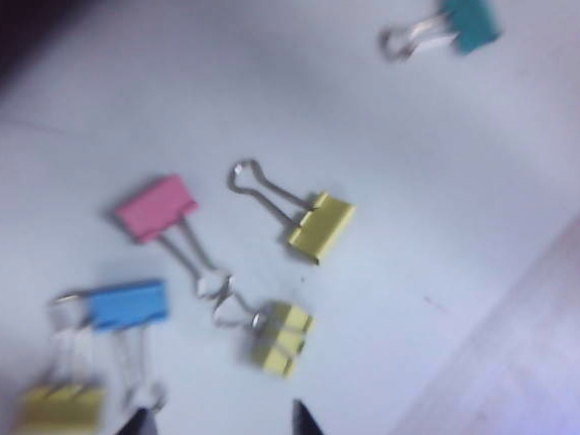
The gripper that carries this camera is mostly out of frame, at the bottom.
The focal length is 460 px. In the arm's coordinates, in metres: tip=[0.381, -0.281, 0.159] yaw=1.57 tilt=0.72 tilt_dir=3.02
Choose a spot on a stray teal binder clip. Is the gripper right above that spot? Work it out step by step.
Stray teal binder clip: at (465, 22)
Spot straight below the gripper: (220, 379)
Error right in the image ≈ 0.097 m
Error up in the image ≈ 0.150 m
Image right, in the arm's axes = (cos(yaw), sin(yaw)) = (cos(1.57), sin(1.57)) = (0.001, 1.000)
Image up, in the arm's axes = (-sin(yaw), cos(yaw)) = (-1.000, 0.001)
Move = error right * image right + error up * image up = 0.097 * (0.001, 1.000) + 0.150 * (-1.000, 0.001) = (-0.150, 0.097) m
New position = tip + move = (0.381, -0.281) + (-0.150, 0.097) = (0.231, -0.184) m
Distance to move = sqrt((-0.150)^2 + 0.097^2) = 0.179 m
Lined up (within 0.02 m)? 0.179 >= 0.02, so no
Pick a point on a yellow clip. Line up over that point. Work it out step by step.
Yellow clip: at (66, 410)
Spot straight below the gripper: (220, 379)
Error right in the image ≈ -0.052 m
Error up in the image ≈ -0.010 m
Image right, in the arm's axes = (cos(yaw), sin(yaw)) = (cos(1.57), sin(1.57)) = (0.001, 1.000)
Image up, in the arm's axes = (-sin(yaw), cos(yaw)) = (-1.000, 0.001)
Move = error right * image right + error up * image up = -0.052 * (0.001, 1.000) + (-0.010) * (-1.000, 0.001) = (0.010, -0.052) m
New position = tip + move = (0.381, -0.281) + (0.010, -0.052) = (0.391, -0.333) m
Distance to move = sqrt(0.010^2 + (-0.052)^2) = 0.053 m
Lined up before moving (within 0.02 m)? 0.053 >= 0.02, so no
